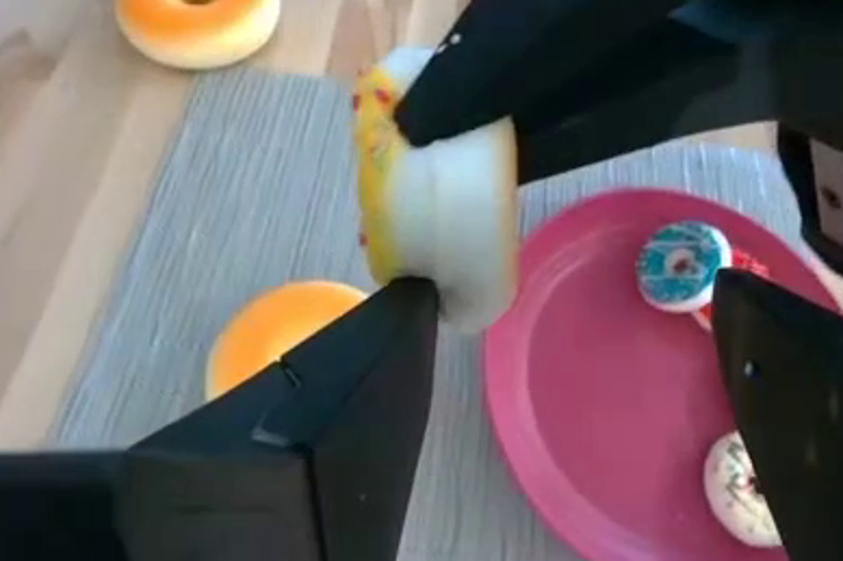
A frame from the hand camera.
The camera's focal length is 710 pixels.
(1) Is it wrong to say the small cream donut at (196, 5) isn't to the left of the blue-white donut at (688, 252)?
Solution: yes
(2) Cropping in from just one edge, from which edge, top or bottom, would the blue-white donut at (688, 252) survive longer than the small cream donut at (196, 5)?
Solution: top
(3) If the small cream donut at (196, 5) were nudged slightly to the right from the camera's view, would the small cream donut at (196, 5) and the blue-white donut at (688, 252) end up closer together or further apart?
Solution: closer together
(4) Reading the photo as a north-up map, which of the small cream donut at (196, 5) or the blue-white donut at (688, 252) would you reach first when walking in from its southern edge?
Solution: the blue-white donut
